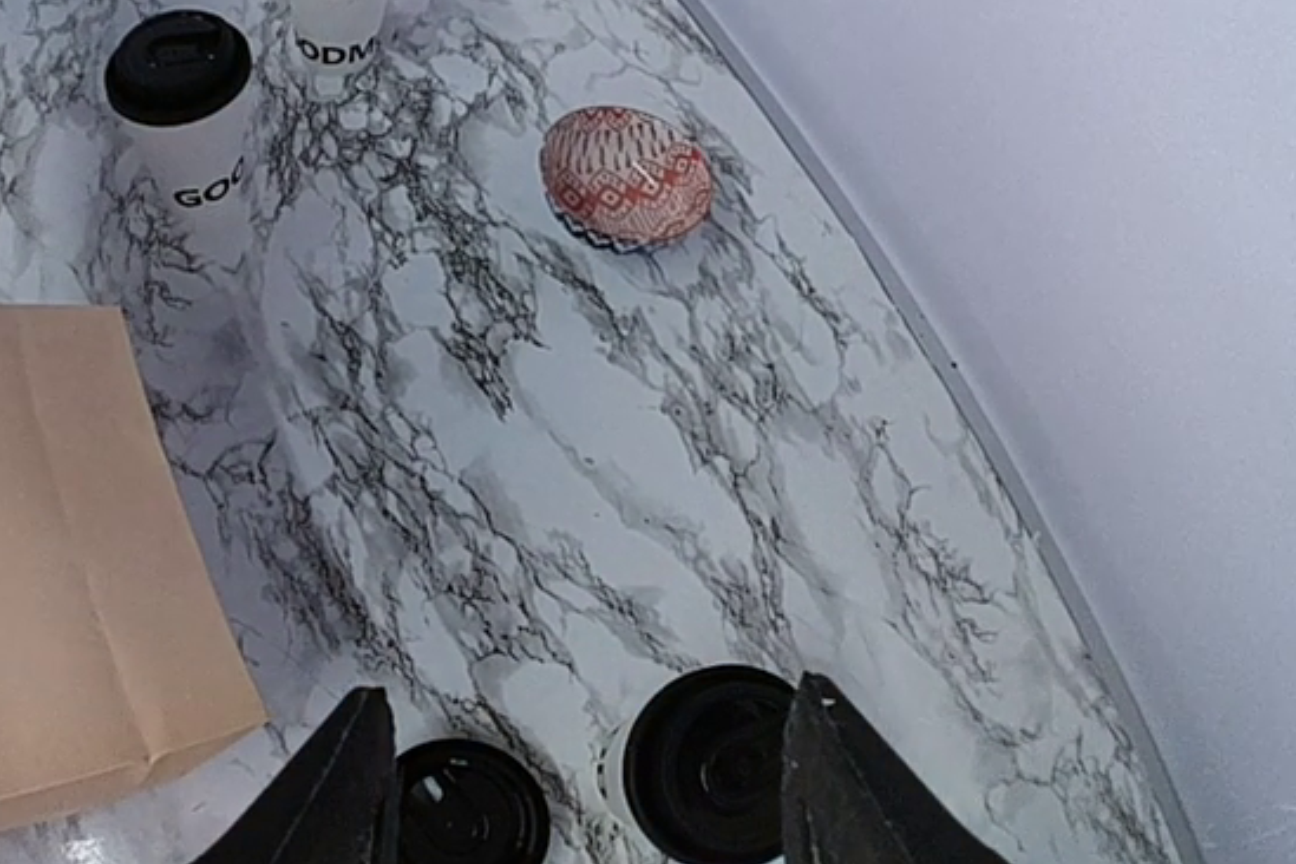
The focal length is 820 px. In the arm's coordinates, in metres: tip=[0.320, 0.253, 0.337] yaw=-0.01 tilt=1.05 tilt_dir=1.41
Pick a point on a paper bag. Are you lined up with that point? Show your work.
Paper bag: pixel (43, 662)
Where the gripper would land if lowered vertically: (431, 769)
Offset right in the image ≈ -0.150 m
Offset up in the image ≈ 0.016 m
Image right, in the arm's axes = (cos(yaw), sin(yaw)) = (cos(-0.01), sin(-0.01)) = (1.000, -0.010)
Image up, in the arm's axes = (-sin(yaw), cos(yaw)) = (0.010, 1.000)
Move = offset right · image right + offset up · image up = -0.150 · (1.000, -0.010) + 0.016 · (0.010, 1.000) = (-0.150, 0.018) m
Target = tip + move = (0.320, 0.253) + (-0.150, 0.018) = (0.170, 0.271) m
Distance to move = √((-0.150)² + 0.018²) = 0.151 m
Lined up (within 0.02 m)? 0.151 ≥ 0.02, so no
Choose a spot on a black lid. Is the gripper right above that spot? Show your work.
Black lid: pixel (180, 67)
Where the gripper would land if lowered vertically: (431, 769)
Offset right in the image ≈ -0.179 m
Offset up in the image ≈ 0.334 m
Image right, in the arm's axes = (cos(yaw), sin(yaw)) = (cos(-0.01), sin(-0.01)) = (1.000, -0.010)
Image up, in the arm's axes = (-sin(yaw), cos(yaw)) = (0.010, 1.000)
Move = offset right · image right + offset up · image up = -0.179 · (1.000, -0.010) + 0.334 · (0.010, 1.000) = (-0.176, 0.336) m
Target = tip + move = (0.320, 0.253) + (-0.176, 0.336) = (0.144, 0.589) m
Distance to move = √((-0.176)² + 0.336²) = 0.379 m
Lined up (within 0.02 m)? 0.379 ≥ 0.02, so no
